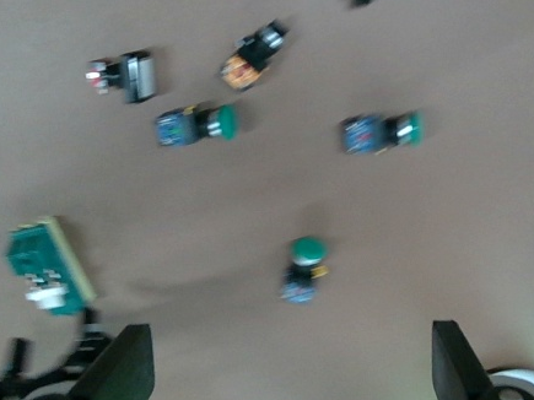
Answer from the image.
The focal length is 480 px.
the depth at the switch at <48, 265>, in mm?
539 mm
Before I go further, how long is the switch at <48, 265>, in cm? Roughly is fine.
12 cm
